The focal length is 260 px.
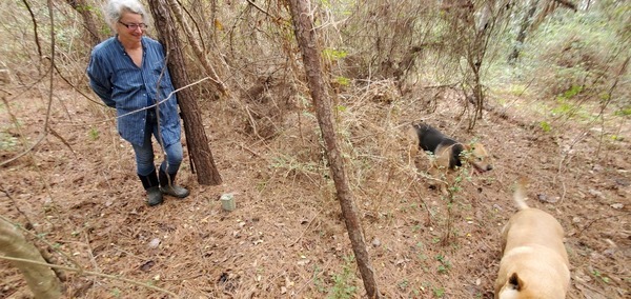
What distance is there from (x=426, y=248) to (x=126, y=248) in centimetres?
314

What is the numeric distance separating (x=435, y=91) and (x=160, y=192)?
5.13 meters

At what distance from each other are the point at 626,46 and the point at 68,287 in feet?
21.4

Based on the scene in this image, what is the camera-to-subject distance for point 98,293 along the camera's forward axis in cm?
208

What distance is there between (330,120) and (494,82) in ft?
21.8

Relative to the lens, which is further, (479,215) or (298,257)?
(479,215)

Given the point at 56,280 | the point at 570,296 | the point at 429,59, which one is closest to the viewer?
the point at 56,280

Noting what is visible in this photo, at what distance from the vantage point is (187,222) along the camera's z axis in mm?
2848

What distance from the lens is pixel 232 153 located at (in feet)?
13.4

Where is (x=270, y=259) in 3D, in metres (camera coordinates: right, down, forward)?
(-0.44, 1.08, 2.54)

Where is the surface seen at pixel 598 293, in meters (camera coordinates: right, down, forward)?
(2.77, 1.40, 2.52)

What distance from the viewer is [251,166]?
381 cm

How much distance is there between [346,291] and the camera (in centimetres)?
227

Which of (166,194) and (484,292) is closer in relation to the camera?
(484,292)

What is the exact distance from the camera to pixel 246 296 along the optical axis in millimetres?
2215

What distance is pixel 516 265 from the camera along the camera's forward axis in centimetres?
219

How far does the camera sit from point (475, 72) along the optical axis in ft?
15.0

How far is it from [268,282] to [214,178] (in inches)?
61.0

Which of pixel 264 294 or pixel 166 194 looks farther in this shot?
pixel 166 194

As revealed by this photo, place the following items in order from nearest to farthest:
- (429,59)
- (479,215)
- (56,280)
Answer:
(56,280)
(479,215)
(429,59)

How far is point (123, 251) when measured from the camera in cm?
244

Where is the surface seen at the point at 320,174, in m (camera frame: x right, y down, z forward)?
(0.06, 0.30, 3.12)

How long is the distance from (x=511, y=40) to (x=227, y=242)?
18.7 ft
